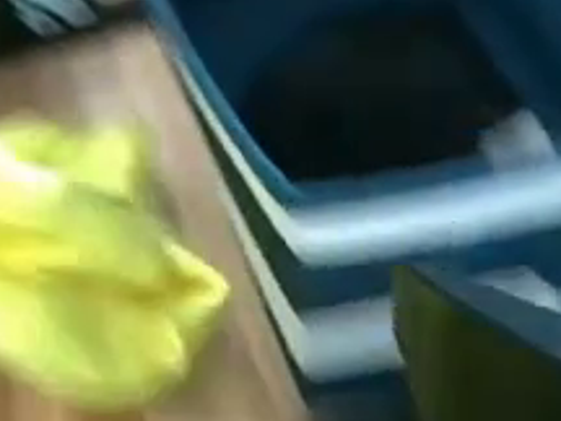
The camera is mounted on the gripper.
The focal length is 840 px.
What depth would a depth sensor at the camera report for point column 9, row 71? A rough figure will do.
62 centimetres
What depth would a depth sensor at the camera report for point column 68, row 89? A rough figure will do.
61 centimetres
What depth would a depth sensor at the camera report for point column 302, row 279? A rough figure will do.
31 centimetres
